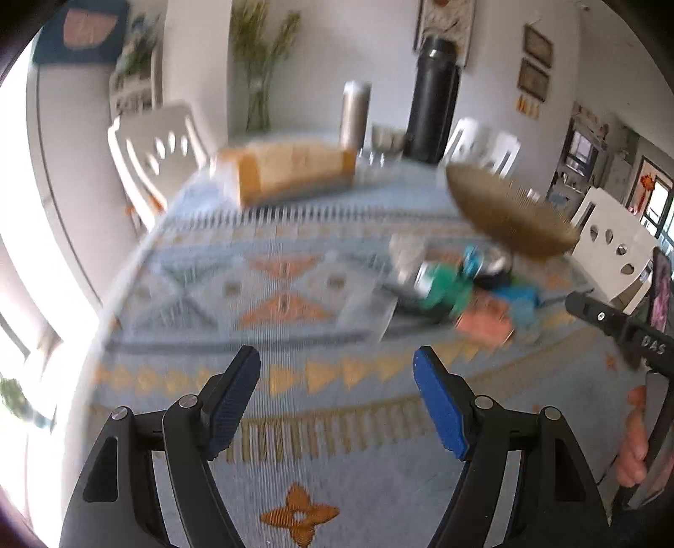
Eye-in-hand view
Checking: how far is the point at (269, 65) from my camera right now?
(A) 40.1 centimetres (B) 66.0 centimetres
(B) 66.0 centimetres
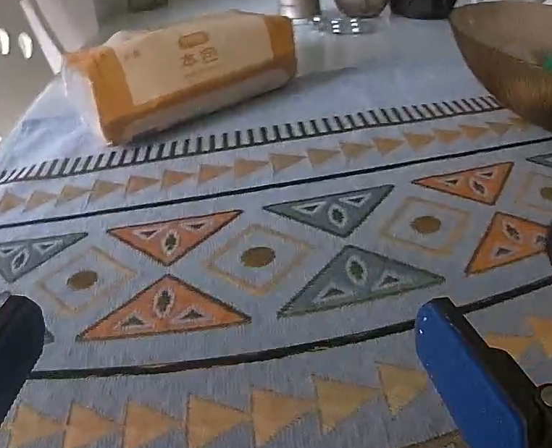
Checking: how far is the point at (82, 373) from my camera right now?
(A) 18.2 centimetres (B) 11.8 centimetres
(A) 18.2 centimetres
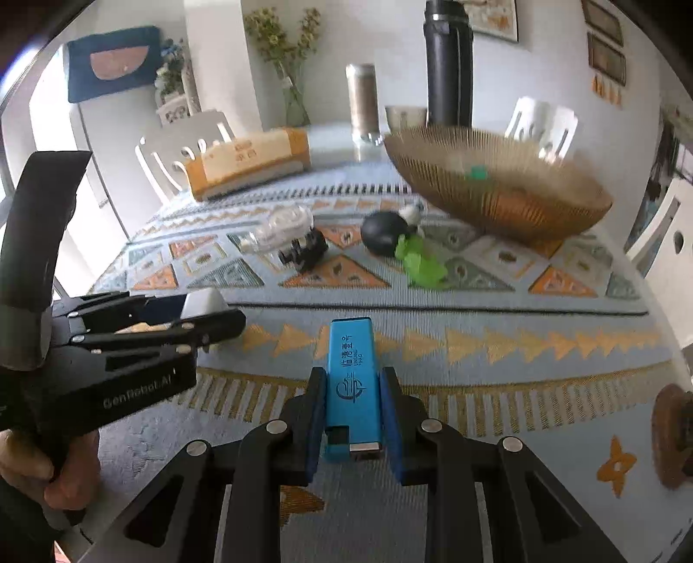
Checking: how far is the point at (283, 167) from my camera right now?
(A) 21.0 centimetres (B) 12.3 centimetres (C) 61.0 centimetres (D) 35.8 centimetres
(D) 35.8 centimetres
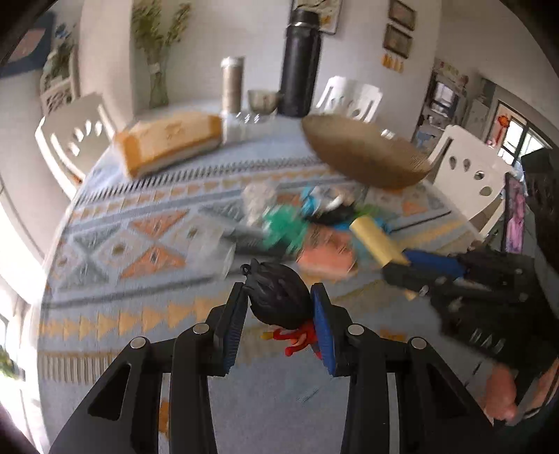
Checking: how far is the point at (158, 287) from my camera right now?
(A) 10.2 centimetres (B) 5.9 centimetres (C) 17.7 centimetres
(C) 17.7 centimetres
